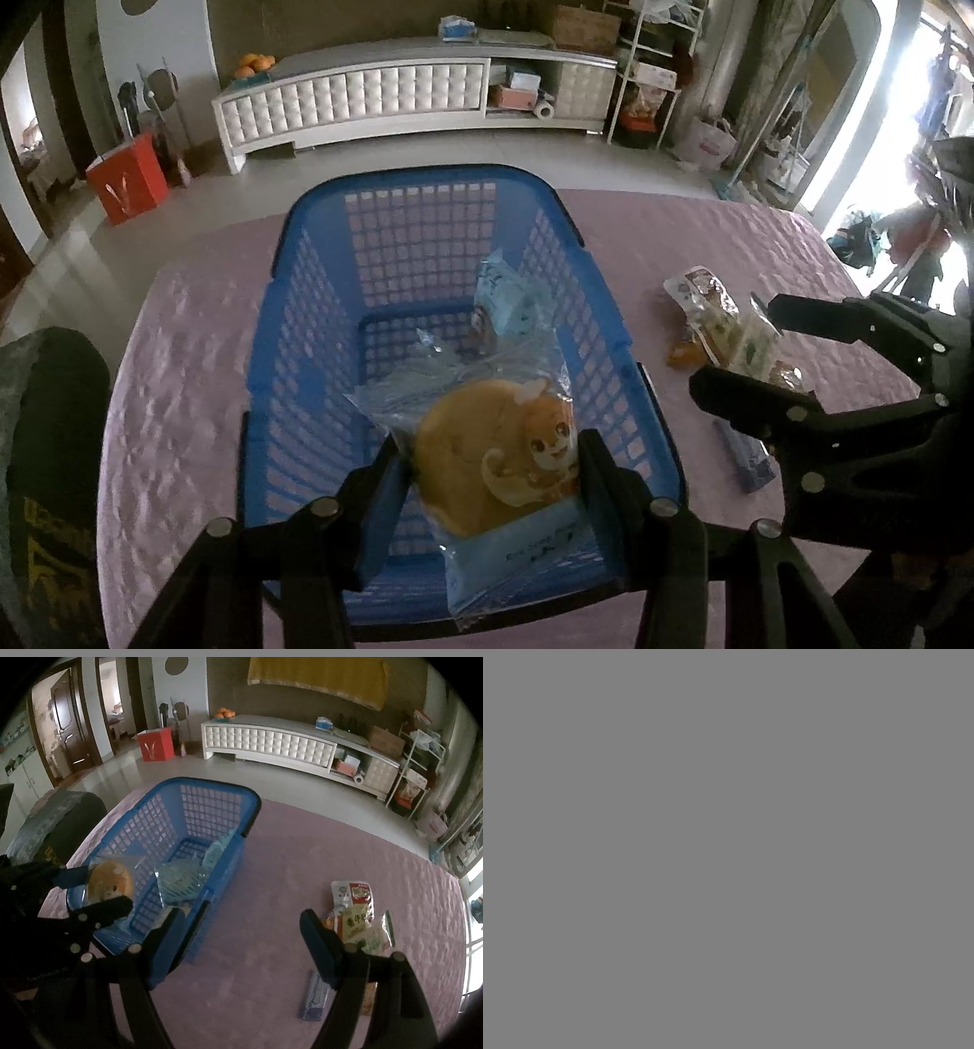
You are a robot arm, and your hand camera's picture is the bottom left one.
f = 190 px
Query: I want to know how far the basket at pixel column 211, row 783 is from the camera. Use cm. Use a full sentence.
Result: The depth of the basket at pixel column 211, row 783 is 25.7 cm.
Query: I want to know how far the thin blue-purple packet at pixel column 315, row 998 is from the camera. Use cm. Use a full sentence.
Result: The depth of the thin blue-purple packet at pixel column 315, row 998 is 17.9 cm.
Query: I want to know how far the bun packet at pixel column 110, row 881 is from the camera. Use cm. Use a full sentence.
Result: The depth of the bun packet at pixel column 110, row 881 is 12.1 cm.
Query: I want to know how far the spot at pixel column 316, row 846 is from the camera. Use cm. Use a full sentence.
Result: The depth of the spot at pixel column 316, row 846 is 35.1 cm.
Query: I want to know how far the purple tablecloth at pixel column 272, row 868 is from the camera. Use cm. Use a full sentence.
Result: The depth of the purple tablecloth at pixel column 272, row 868 is 32.0 cm.
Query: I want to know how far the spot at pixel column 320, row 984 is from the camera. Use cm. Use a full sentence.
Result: The depth of the spot at pixel column 320, row 984 is 19.1 cm.
